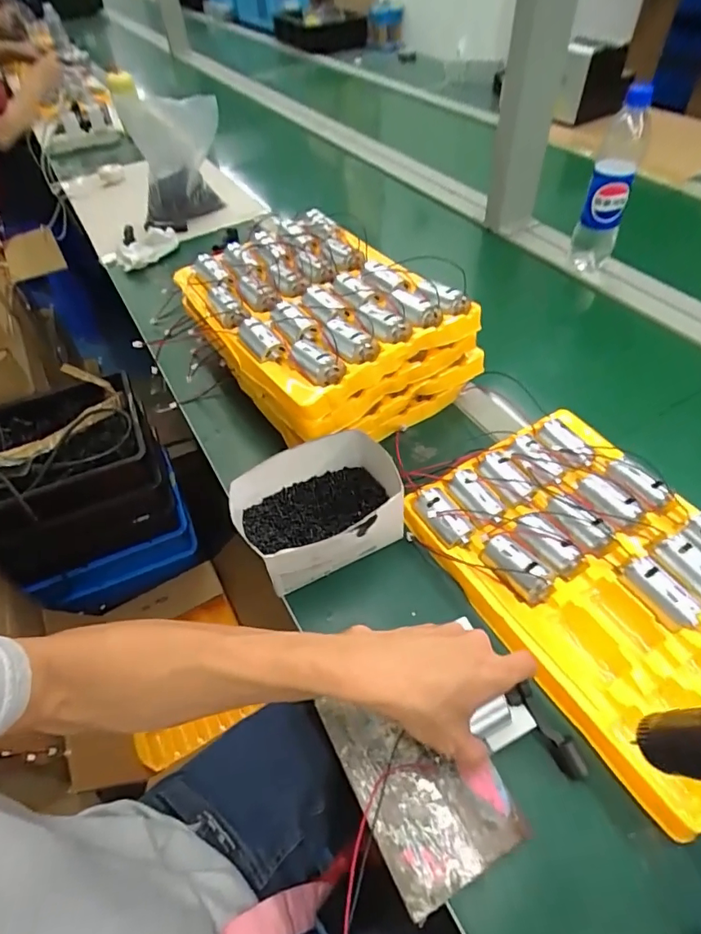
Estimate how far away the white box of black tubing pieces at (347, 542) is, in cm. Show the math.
Endpoints: (245, 541), (396, 467)
Physical size ≈ 16.4 cm
Size in pixels = √((396 - 245)² + (541 - 467)²) = 168 px
Focal length ≈ 490 px
Depth = focal length × physical size / size in pixels = 490 × 16.4 / 168 = 47.8 cm
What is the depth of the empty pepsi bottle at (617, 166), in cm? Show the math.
Endpoints: (642, 82), (583, 273)
Physical size ≈ 29.0 cm
Size in pixels = √((642 - 583)² + (273 - 82)²) = 200 px
Depth = focal length × physical size / size in pixels = 490 × 29.0 / 200 = 71.0 cm
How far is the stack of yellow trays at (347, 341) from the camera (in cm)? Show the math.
Endpoints: (267, 216), (415, 425)
Physical size ≈ 31.7 cm
Size in pixels = √((415 - 267)² + (425 - 216)²) = 256 px
Depth = focal length × physical size / size in pixels = 490 × 31.7 / 256 = 60.7 cm
